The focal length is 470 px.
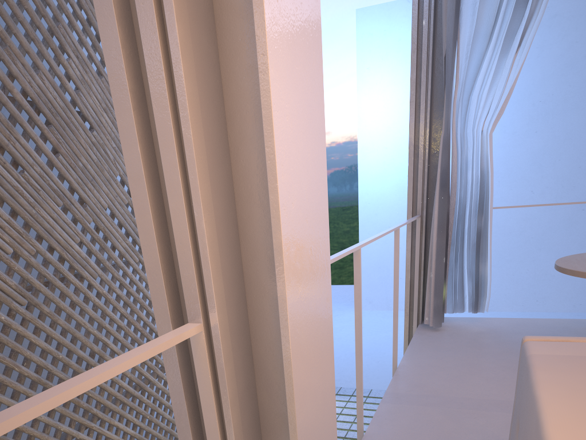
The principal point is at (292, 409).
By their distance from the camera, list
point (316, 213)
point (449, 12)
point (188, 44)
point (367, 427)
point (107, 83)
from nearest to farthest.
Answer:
point (188, 44) → point (316, 213) → point (449, 12) → point (107, 83) → point (367, 427)

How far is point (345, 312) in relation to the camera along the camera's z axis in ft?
28.3

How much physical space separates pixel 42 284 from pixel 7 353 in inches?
58.0

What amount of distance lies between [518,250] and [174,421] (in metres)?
6.51

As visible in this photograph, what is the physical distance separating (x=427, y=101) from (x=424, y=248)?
0.57 meters

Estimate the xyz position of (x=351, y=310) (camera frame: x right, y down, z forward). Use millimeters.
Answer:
(1077, -1829, 8730)

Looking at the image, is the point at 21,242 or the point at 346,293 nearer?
the point at 21,242

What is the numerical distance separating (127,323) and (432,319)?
1859 millimetres

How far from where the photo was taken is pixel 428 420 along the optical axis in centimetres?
133

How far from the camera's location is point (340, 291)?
34.4ft

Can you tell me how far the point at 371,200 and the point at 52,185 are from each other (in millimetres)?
6643

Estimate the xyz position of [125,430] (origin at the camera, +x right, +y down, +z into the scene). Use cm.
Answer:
(-101, 13, 284)

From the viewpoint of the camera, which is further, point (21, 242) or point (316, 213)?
point (21, 242)

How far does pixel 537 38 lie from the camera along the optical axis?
6.33 meters

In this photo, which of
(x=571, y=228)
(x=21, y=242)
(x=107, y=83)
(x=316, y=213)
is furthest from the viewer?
(x=571, y=228)

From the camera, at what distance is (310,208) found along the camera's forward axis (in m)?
0.49

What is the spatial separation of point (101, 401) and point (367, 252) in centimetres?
668

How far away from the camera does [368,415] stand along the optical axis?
4586mm

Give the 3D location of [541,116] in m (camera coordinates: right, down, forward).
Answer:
(3.50, -4.13, 6.65)

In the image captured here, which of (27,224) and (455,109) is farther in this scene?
(27,224)

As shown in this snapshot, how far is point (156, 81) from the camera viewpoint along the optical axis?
1.35 feet

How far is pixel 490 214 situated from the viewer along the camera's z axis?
199 centimetres

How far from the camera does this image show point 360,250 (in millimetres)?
1107
